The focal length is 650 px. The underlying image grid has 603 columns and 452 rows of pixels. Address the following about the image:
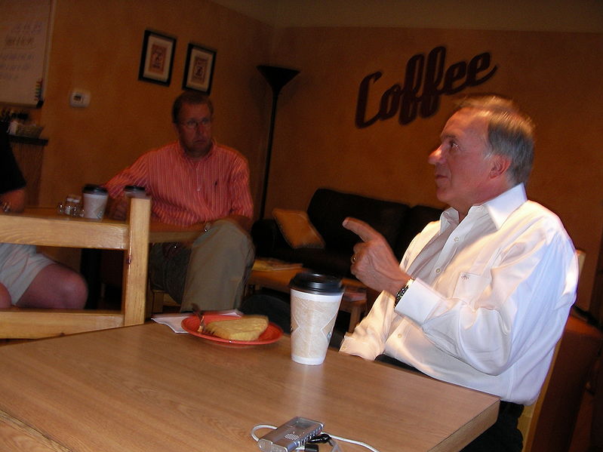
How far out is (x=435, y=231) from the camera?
1.97 meters

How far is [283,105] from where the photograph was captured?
629 centimetres

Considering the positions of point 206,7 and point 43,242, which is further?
point 206,7

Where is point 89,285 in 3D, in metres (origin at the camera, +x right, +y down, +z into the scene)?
(-1.02, 0.29, 3.15)

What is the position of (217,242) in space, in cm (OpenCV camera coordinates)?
(-36, 7, 283)

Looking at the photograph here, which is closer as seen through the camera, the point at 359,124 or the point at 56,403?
the point at 56,403

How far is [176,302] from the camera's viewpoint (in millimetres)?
3198

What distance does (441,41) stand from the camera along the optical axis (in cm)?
537

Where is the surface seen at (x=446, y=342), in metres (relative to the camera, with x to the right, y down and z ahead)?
(0.30, 0.24, 1.35)

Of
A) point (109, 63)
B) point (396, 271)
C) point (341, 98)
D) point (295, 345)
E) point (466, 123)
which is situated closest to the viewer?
point (295, 345)

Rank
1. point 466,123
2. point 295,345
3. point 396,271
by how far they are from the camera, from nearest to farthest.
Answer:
point 295,345 < point 396,271 < point 466,123

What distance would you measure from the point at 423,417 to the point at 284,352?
1.06 ft

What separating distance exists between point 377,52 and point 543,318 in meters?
4.64

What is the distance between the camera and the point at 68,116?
477 cm

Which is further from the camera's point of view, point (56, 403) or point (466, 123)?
point (466, 123)

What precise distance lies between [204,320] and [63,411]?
501 mm

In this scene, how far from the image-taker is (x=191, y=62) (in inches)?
217

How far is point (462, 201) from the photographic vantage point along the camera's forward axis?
1792mm

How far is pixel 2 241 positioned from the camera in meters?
1.16

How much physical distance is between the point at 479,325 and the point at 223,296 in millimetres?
1634

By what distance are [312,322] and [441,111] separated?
4512 mm

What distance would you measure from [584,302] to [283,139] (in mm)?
3047

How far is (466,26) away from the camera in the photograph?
527 cm
